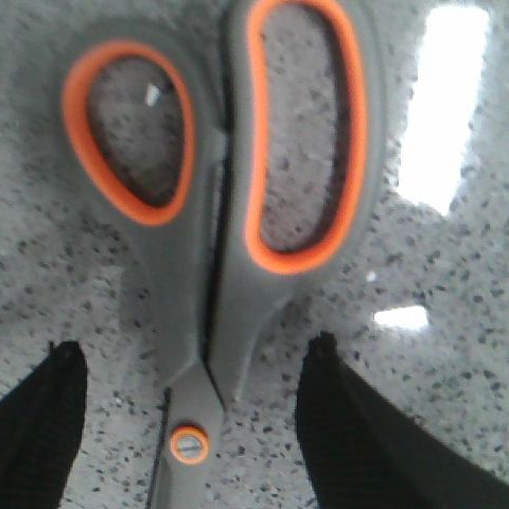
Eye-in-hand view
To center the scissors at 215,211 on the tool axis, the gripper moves 1 cm right and 3 cm up.
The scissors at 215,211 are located 4 cm from the end effector's fingertips.
